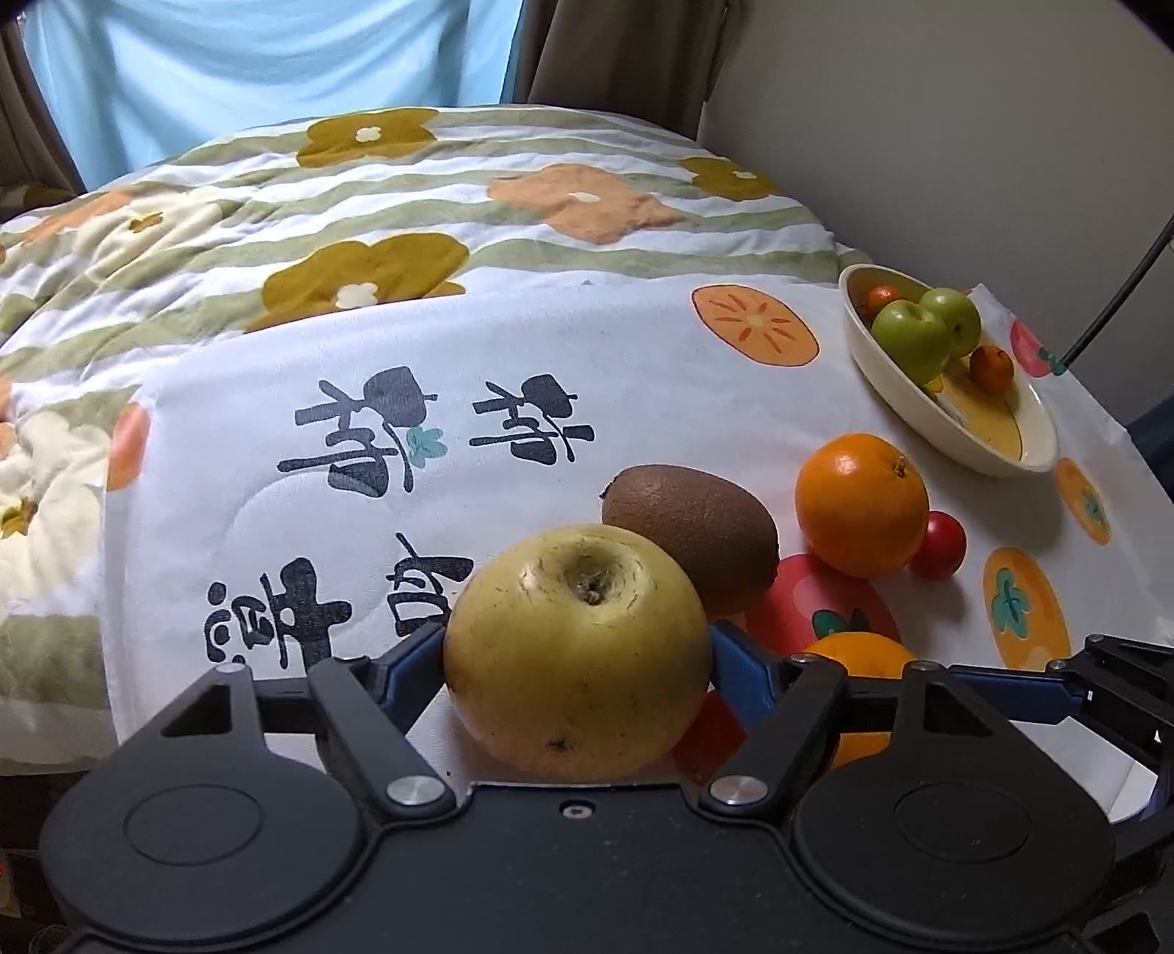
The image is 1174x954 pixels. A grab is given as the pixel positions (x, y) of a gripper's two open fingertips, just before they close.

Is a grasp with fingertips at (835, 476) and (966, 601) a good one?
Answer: No

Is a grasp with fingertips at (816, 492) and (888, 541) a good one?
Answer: No

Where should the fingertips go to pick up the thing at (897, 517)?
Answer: [[775, 460], [923, 571]]

